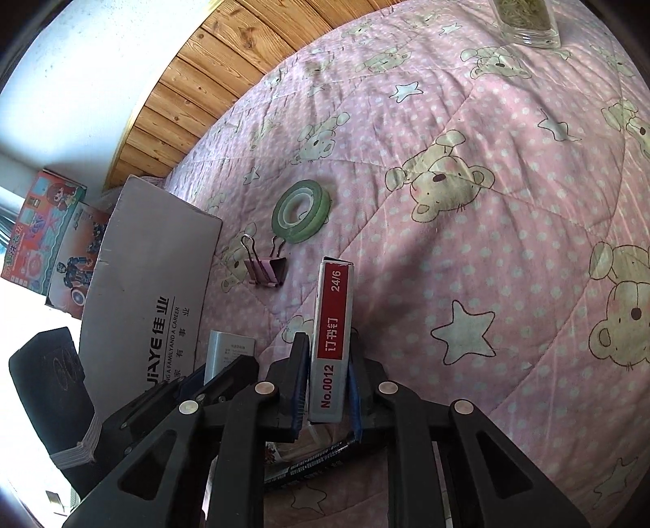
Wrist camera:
From where this photo was taken, how far away is pixel (484, 278) (mm)? Leave out the unit.

94

If I'm looking through this camera, how far away is pixel (386, 399) (mm)? Leave out the unit.

74

What depth does the camera see pixel (485, 210) at (mm)? Leave out the unit.

100

Between pixel (479, 275) and pixel (210, 275), which is nearer the lens?

pixel (479, 275)

How far away does pixel (479, 350) sit from the point where this was shot (mm)? Leave out the unit.

87

At what distance from the camera does pixel (499, 407) appear (mm)? Leave out the unit.

73

